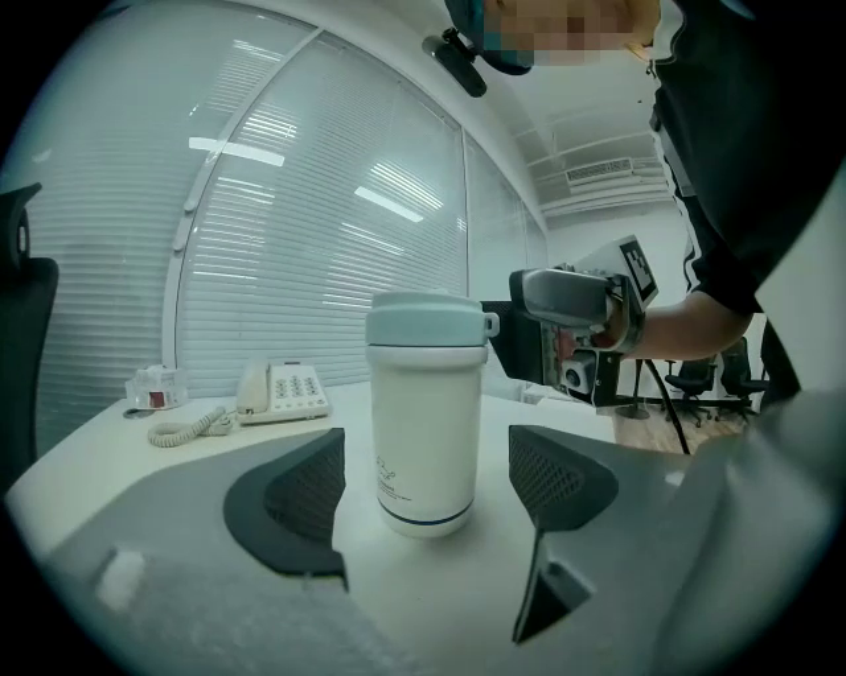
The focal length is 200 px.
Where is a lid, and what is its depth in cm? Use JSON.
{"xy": [403, 317], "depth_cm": 11.7}
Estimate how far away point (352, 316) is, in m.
0.594
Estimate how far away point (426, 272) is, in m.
0.807
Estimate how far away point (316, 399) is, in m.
0.347
